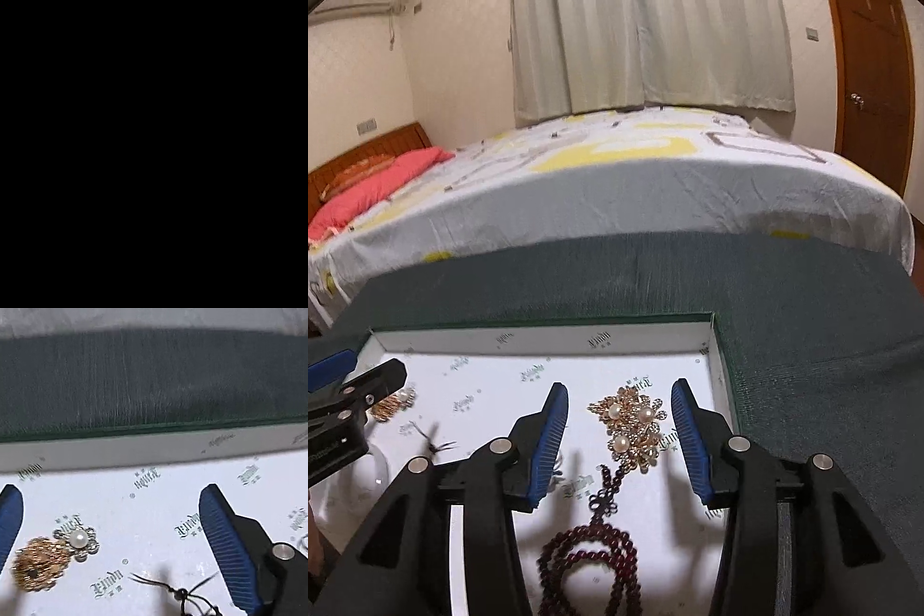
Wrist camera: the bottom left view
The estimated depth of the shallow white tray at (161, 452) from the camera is 7.9 in.
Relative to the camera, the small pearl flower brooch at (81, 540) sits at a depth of 6.8 in.
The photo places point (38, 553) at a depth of 6.2 in.
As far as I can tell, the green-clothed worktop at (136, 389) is 11.0 in from the camera.
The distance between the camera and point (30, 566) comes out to 6.0 in.
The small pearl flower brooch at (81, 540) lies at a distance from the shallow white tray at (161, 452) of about 2.9 in.
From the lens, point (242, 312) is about 14.5 in away.
